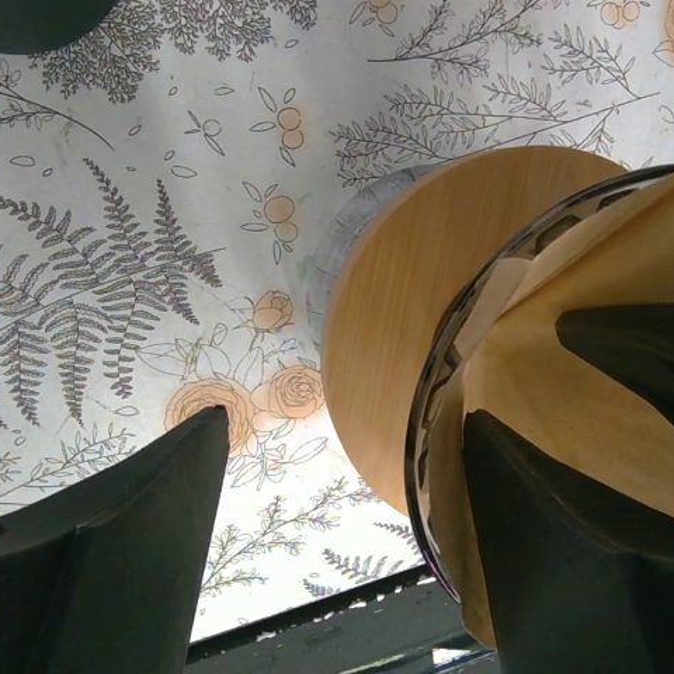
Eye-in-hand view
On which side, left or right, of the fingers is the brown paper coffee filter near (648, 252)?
right

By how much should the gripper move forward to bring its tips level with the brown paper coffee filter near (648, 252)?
0.7 cm

